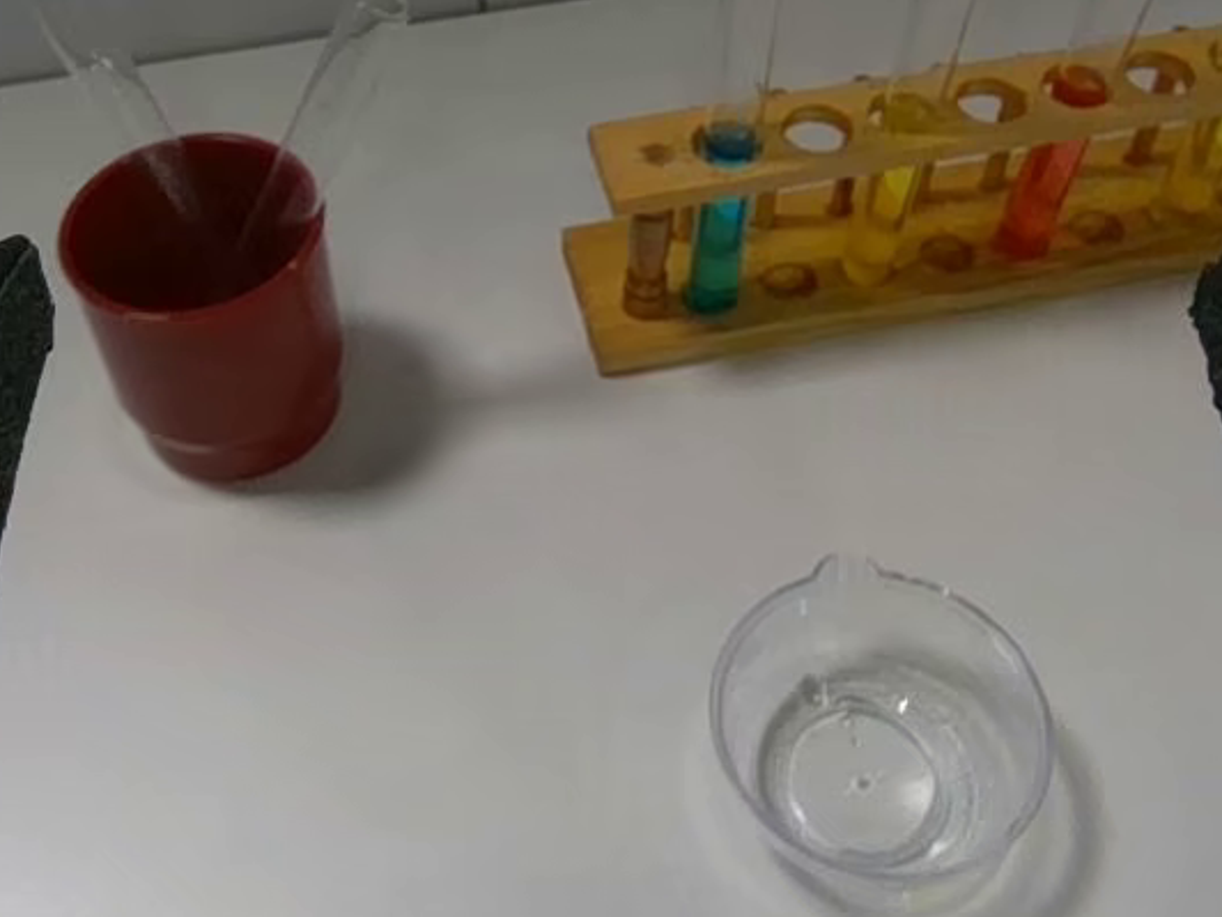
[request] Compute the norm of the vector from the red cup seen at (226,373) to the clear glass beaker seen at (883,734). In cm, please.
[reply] about 22 centimeters
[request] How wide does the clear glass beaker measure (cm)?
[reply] about 9 centimeters
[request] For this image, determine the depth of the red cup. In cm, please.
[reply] about 44 centimeters
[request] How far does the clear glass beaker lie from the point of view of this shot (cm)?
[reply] about 42 centimeters
